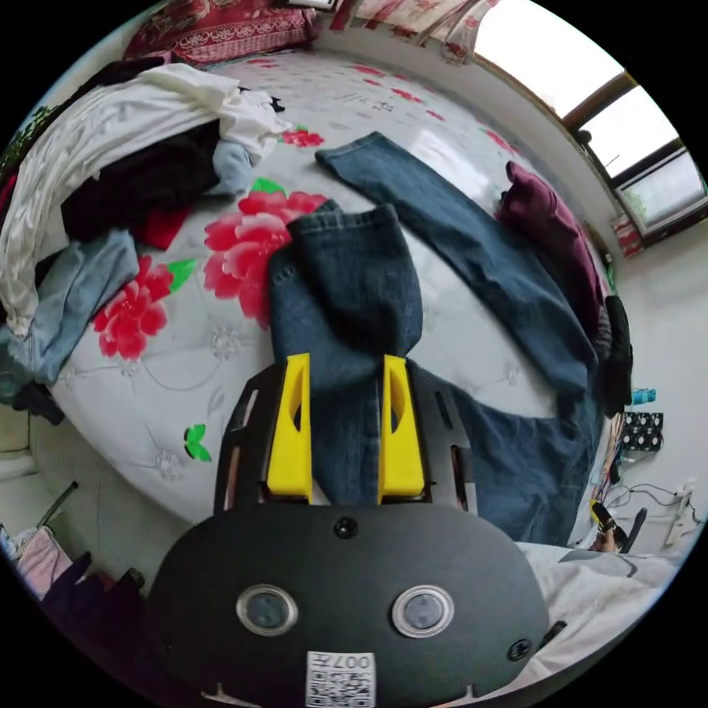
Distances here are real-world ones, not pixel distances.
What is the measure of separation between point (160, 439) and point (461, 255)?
0.45 m

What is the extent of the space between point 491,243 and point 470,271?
120mm

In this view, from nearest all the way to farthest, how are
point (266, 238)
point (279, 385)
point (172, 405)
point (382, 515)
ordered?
point (382, 515), point (279, 385), point (172, 405), point (266, 238)

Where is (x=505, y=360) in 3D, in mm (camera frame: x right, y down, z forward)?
(237, 10, 298)

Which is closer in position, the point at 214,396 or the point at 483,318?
the point at 214,396

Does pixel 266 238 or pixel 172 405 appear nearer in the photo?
pixel 172 405

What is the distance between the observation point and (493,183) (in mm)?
436

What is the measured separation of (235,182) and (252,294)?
0.508 feet

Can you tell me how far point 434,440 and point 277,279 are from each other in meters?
0.20

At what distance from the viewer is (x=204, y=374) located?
183mm

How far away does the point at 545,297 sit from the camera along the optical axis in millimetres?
338

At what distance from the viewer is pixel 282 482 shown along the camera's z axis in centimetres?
6.1

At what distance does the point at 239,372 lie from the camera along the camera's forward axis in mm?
194

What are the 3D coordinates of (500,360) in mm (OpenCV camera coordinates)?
(223, 9, 293)

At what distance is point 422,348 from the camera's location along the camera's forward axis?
0.25 m

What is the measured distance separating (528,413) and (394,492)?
0.38 metres

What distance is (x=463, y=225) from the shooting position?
320 millimetres

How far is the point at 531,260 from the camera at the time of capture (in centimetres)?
36.6

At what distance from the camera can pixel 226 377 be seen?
18.9 centimetres

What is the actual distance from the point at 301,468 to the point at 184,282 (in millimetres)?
239

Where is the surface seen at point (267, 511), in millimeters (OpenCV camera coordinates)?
(-23, 42, 47)

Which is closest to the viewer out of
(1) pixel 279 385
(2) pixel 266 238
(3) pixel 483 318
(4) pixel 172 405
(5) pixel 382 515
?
(5) pixel 382 515

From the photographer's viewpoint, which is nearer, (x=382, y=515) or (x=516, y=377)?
(x=382, y=515)
